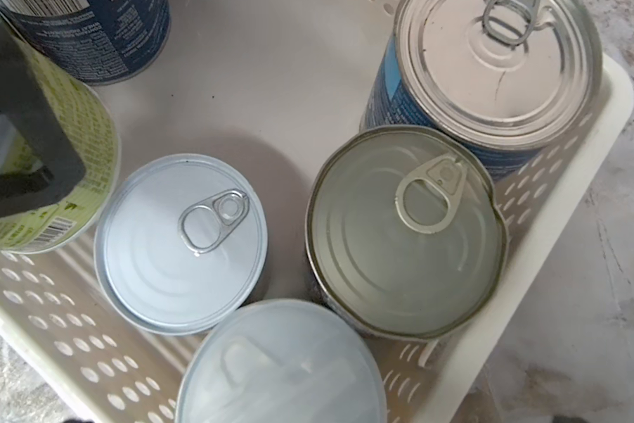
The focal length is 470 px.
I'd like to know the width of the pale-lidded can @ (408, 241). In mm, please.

74 millimeters.

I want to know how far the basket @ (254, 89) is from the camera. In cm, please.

29.7 centimeters.

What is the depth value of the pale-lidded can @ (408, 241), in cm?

17.1 centimeters.

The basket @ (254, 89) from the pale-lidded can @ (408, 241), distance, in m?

0.163 meters.

